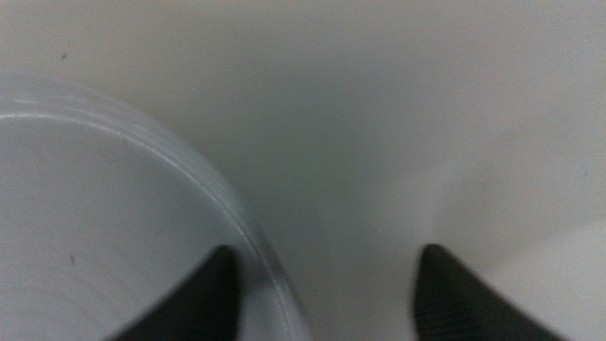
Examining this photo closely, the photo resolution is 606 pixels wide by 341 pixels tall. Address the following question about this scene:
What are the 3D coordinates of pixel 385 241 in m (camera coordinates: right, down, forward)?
(0.025, 0.019, 0.120)

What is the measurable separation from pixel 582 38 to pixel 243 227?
10.5 cm

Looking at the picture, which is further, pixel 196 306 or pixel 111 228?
pixel 111 228

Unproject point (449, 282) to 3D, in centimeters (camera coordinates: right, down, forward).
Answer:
(3.4, 2.5, 9.6)

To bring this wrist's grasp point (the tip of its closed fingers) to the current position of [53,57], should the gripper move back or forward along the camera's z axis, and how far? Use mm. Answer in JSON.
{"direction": "forward", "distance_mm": 18}

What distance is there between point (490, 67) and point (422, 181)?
3.6 centimetres

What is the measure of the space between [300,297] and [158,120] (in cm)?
6.8

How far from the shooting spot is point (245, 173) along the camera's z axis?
12.4 centimetres

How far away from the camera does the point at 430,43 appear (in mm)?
120

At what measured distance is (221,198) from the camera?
0.413 ft

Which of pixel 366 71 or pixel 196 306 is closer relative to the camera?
pixel 196 306

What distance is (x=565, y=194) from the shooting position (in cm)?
11.4

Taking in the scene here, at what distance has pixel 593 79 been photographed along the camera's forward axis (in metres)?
0.112

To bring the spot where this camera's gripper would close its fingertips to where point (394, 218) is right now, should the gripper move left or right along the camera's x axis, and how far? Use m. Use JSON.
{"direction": "right", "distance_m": 0.020}

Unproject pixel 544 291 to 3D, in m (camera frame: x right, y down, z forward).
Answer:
(0.065, 0.031, 0.113)

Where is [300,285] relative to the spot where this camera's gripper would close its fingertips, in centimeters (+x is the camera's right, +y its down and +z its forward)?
(-0.6, 0.1, 0.6)

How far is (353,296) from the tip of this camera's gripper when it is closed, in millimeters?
9

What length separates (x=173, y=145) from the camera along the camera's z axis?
0.129 m

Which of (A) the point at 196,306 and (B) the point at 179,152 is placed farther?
(B) the point at 179,152

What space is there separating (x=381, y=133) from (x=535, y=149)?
0.132ft

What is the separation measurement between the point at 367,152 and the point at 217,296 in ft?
0.183

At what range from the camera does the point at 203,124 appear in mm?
129

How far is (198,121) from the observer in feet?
0.418

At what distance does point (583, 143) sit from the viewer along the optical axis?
0.111 metres

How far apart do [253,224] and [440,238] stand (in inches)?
2.11
